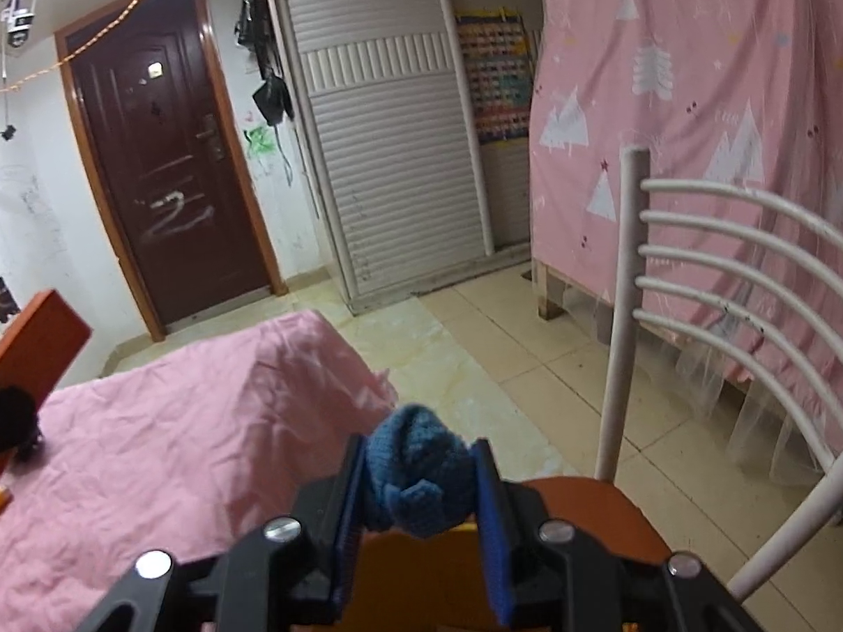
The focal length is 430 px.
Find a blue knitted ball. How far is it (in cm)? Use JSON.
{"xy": [419, 465], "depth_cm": 10.0}
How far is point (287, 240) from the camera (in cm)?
234.1
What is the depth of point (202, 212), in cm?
210.4
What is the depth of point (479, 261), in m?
2.11
